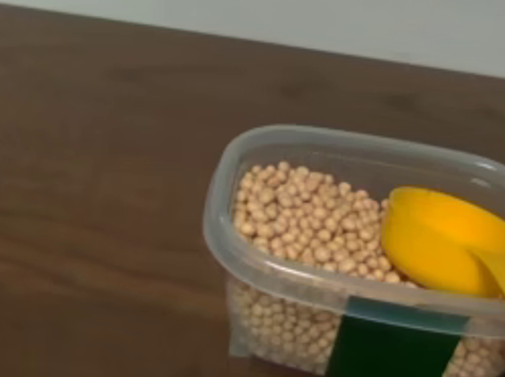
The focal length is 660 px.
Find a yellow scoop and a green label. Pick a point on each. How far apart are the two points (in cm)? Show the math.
Yellow scoop: at (451, 246), depth ≈ 27.1 cm
Green label: at (388, 361), depth ≈ 27.2 cm
Gap across the image ≈ 5.4 cm
Depth gap = 27.2 - 27.1 = 0.1 cm
Distance = sqrt(gap across the image^2 + depth gap^2) = sqrt(5.4^2 + 0.1^2) = 5.4 cm
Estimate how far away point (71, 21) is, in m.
0.62
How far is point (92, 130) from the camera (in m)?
0.46
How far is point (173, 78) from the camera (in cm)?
54.2
